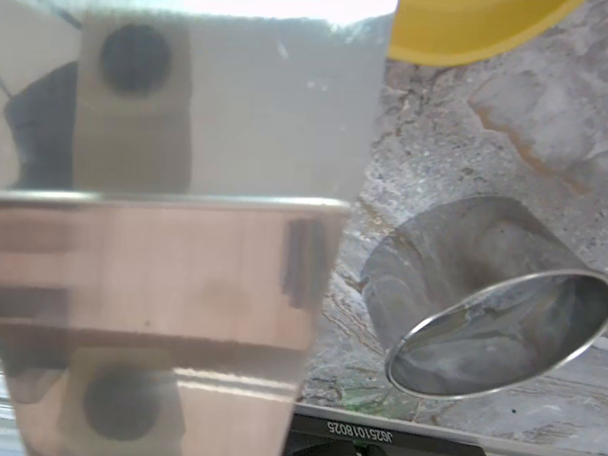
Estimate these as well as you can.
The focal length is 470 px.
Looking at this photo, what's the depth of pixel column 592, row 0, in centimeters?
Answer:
Approx. 16.1 cm
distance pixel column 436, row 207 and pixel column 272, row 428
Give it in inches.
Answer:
Approx. 5.9 in
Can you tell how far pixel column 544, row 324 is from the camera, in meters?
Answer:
Approx. 0.215 m
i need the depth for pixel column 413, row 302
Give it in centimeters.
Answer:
Approx. 18.5 cm
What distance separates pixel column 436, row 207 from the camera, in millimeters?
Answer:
Approx. 199 mm
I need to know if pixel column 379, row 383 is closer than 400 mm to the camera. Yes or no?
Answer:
Yes
